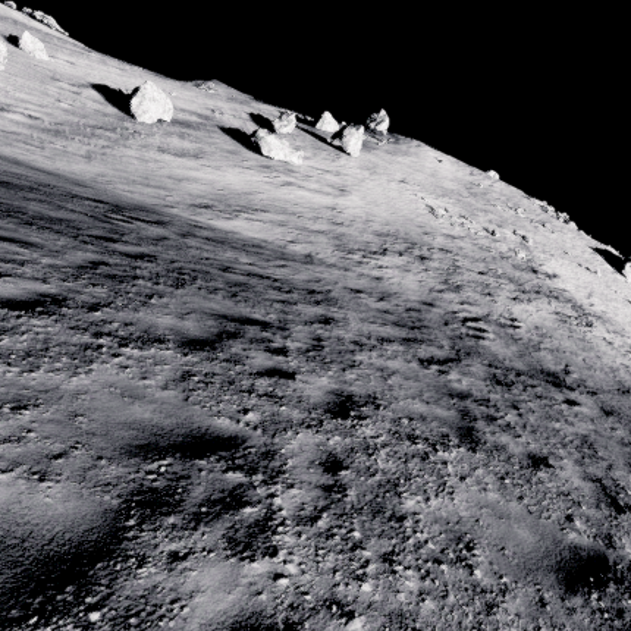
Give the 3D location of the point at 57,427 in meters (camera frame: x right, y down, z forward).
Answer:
(-2.09, 0.91, 3.74)

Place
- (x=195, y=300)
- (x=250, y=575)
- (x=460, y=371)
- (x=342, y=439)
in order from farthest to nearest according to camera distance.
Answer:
(x=460, y=371)
(x=195, y=300)
(x=342, y=439)
(x=250, y=575)

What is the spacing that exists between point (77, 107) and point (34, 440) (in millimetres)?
26559

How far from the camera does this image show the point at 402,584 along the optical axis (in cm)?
353

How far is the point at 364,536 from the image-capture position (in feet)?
12.8

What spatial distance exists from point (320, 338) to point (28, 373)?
5334 mm

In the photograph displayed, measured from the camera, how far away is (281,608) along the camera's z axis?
9.57ft

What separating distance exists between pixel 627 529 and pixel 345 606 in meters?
4.76

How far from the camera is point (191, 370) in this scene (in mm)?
5620

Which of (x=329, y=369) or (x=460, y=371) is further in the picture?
(x=460, y=371)

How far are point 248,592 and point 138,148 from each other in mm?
23930

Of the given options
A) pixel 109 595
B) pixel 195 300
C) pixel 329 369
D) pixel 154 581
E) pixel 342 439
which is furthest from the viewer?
pixel 195 300

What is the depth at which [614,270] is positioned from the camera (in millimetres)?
50196

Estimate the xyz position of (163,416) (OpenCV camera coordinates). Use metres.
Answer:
(-1.46, 0.97, 4.47)

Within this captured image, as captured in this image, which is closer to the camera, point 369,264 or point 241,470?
point 241,470

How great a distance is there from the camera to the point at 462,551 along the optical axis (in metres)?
4.23

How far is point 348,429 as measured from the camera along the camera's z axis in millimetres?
5686

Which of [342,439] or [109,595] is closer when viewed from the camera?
[109,595]

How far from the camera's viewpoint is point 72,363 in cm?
477

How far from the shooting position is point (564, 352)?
1661cm

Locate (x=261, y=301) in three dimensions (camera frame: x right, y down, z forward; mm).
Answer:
(-1120, -287, 9790)

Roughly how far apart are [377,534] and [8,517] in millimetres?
2768

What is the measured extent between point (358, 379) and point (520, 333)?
454 inches
